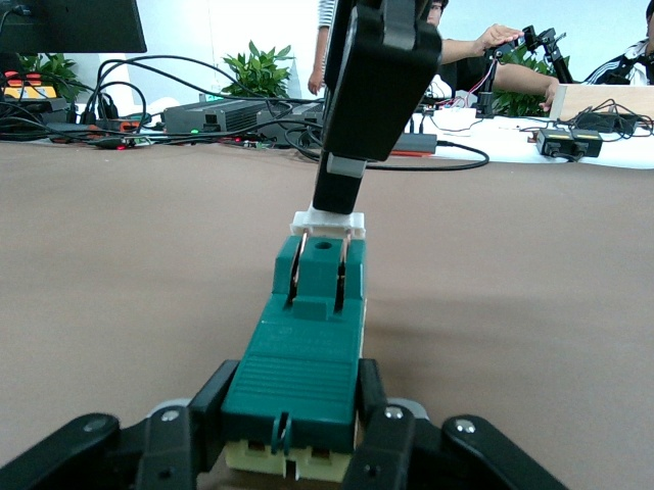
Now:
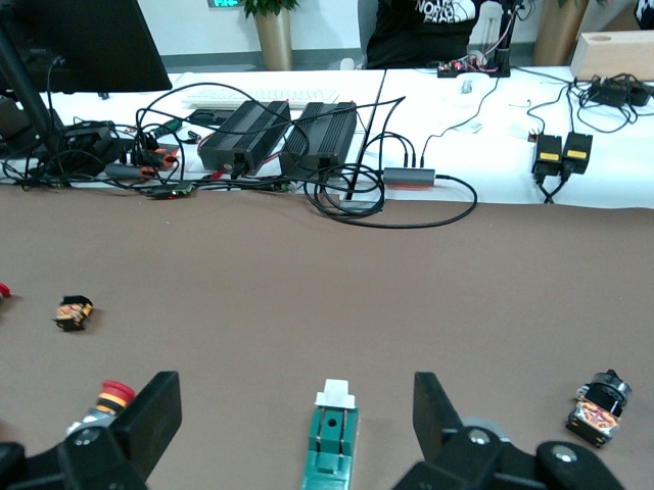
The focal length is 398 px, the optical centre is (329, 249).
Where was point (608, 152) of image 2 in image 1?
[616, 149]
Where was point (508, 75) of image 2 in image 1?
[492, 117]
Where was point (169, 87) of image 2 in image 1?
[143, 49]
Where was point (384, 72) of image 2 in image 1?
hidden
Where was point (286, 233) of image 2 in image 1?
[258, 168]
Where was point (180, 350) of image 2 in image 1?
[72, 237]
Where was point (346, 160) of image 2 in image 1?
hidden
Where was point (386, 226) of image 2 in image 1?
[385, 167]
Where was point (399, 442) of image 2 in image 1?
[441, 325]
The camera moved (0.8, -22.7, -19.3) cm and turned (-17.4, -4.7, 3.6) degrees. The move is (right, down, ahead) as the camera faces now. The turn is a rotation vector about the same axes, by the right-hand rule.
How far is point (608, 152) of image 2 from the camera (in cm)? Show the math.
In image 1: (616, 149)
Lens distortion: small
Without the rotation = (616, 149) rotated by (17.4, 4.7, -3.6) degrees = (707, -33)
Disparity in y = -33 - 152 = -185 px
Pixels from centre = -33 - 249 = -282 px
Depth = (focal length * move down - pixels from centre * move ahead) / disparity = (398 * (-22.7) - (-282) * (-19.3)) / (-185) = (-9034.6 - 5442.6) / (-185) = -14477.2 / (-185) = 78.3 cm
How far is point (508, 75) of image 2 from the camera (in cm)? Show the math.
In image 1: (492, 117)
Lens distortion: small
Without the rotation = (492, 117) rotated by (17.4, 4.7, -3.6) degrees = (550, -62)
Disparity in y = -62 - 75 = -137 px
Pixels from centre = -62 - 249 = -311 px
Depth = (focal length * move down - pixels from centre * move ahead) / disparity = (398 * (-22.7) - (-311) * (-19.3)) / (-137) = (-9034.6 - 6002.3) / (-137) = -15036.9 / (-137) = 109.8 cm
